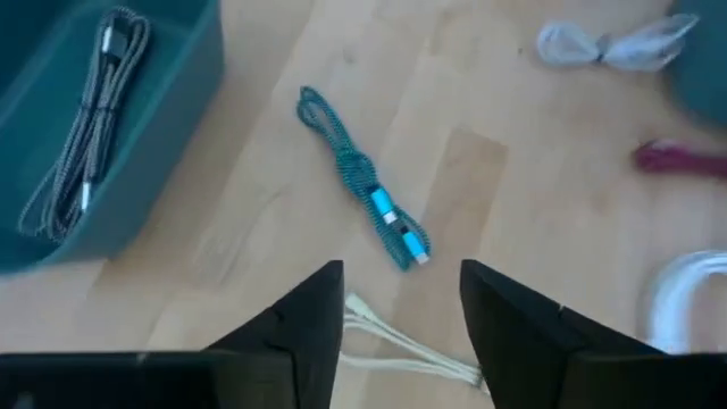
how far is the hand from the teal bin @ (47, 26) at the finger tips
12 inches
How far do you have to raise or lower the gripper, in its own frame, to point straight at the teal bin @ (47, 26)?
up 3 inches
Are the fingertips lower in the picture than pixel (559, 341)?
no
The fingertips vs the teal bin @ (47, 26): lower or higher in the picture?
lower
